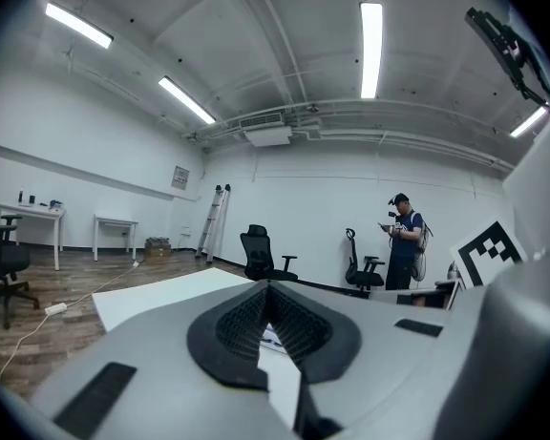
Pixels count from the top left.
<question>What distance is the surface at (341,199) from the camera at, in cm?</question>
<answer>251.3 centimetres.</answer>
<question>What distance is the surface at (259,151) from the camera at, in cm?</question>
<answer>322.4 centimetres.</answer>
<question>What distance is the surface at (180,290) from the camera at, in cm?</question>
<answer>45.0 centimetres.</answer>
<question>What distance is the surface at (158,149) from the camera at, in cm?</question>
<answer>243.8 centimetres.</answer>
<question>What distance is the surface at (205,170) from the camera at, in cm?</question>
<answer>370.1 centimetres.</answer>
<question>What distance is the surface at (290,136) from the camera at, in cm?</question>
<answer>250.3 centimetres.</answer>
